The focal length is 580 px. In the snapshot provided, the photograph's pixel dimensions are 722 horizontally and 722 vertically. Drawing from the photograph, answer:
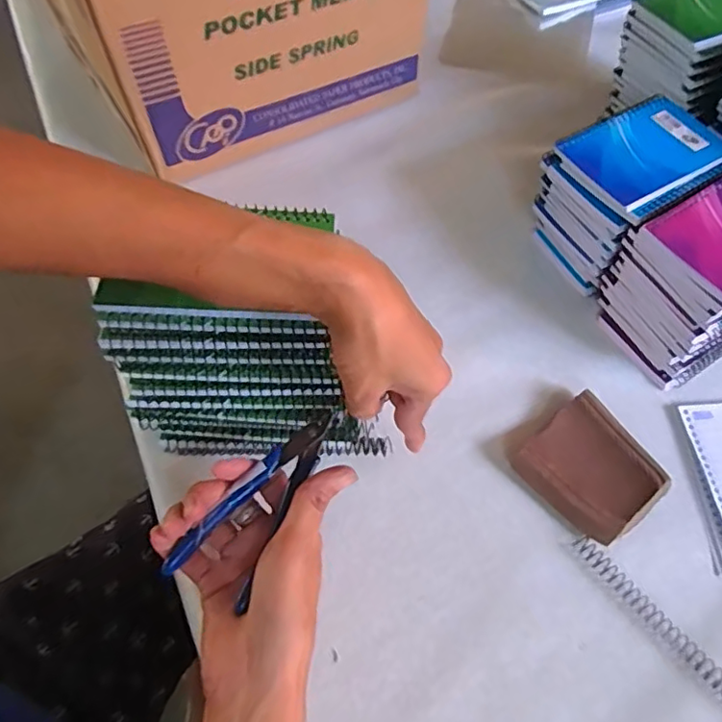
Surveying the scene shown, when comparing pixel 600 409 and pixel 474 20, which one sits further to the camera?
pixel 474 20

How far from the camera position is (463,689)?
35.9cm

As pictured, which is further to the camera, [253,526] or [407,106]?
[407,106]

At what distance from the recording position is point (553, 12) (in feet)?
2.37

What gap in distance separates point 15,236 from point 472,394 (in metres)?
0.33

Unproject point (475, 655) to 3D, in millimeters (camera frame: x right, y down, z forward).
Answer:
(73, 184, 368)

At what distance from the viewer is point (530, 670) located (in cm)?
36.4

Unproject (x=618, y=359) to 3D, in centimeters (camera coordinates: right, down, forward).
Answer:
(21.9, -0.2, 47.4)

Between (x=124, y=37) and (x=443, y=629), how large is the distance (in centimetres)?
47.6

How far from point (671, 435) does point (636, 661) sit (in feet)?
0.55

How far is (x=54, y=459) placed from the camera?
134.3 centimetres

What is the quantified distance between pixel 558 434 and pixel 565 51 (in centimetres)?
53.8

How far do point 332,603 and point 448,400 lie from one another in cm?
16.9

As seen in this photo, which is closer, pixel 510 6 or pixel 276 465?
pixel 276 465

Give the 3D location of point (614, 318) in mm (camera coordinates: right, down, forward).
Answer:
(222, -37, 487)

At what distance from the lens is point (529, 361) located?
477mm

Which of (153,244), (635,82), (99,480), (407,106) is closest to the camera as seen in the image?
(153,244)

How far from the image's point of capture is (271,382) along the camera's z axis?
1.196ft

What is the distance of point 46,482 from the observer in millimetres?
1316

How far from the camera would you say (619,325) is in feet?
1.59

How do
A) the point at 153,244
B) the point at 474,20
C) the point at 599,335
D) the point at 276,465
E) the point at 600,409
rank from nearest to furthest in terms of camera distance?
the point at 153,244
the point at 276,465
the point at 600,409
the point at 599,335
the point at 474,20

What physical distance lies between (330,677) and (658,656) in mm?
207

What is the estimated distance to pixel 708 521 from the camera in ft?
1.33
